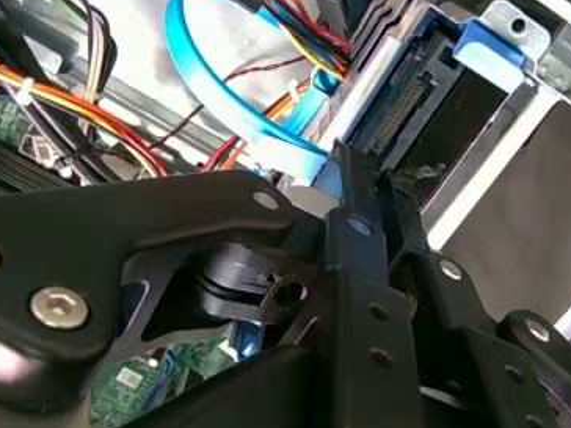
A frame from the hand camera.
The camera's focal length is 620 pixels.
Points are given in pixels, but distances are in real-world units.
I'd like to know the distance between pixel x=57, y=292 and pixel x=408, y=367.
That's roughly 46 millimetres.
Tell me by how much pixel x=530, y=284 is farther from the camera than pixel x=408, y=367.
It's 144 millimetres deeper.
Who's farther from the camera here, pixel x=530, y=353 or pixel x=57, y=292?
Farther: pixel x=530, y=353
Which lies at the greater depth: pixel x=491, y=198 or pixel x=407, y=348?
Farther: pixel x=491, y=198
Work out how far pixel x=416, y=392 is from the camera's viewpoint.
79 millimetres, roughly.
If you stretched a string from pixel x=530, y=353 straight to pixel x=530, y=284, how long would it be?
About 130 millimetres apart.
